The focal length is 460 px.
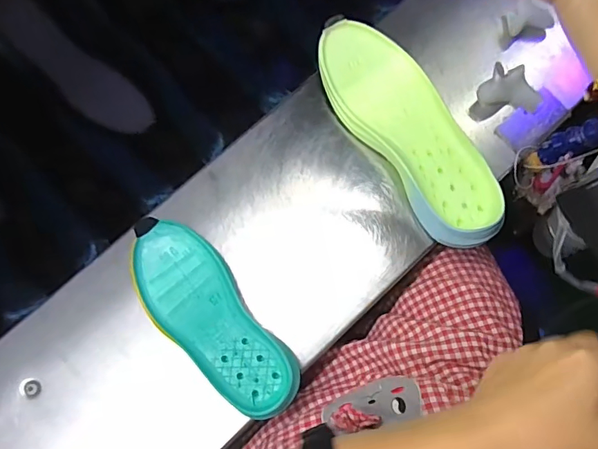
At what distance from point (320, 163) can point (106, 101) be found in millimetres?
262

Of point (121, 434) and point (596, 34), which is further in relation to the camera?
point (121, 434)

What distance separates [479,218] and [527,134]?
0.13 metres

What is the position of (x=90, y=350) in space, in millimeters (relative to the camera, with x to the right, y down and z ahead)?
(-206, 130, 487)

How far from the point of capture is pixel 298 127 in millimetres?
547

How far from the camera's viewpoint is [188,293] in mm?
483

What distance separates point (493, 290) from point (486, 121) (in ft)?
0.65

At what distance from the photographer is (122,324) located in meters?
0.50

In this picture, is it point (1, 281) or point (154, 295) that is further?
point (1, 281)

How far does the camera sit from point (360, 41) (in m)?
0.52

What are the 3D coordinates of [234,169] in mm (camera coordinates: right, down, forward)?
(-67, -58, 533)

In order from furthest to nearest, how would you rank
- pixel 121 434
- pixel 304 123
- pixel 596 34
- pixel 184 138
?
pixel 184 138 > pixel 304 123 > pixel 121 434 > pixel 596 34

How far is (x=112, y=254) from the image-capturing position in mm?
521

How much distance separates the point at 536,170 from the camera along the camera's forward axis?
513mm

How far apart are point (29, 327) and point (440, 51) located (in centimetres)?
54.1

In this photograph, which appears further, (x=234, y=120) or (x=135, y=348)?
(x=234, y=120)

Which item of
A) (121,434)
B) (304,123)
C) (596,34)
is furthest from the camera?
(304,123)

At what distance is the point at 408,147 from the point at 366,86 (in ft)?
0.27

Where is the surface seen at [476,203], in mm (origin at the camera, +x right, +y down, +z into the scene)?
(190, -22, 475)

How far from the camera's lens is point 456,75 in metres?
0.55

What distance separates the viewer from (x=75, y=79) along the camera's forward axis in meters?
0.59

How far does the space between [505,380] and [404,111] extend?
339 millimetres

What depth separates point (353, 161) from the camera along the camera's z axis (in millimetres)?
532
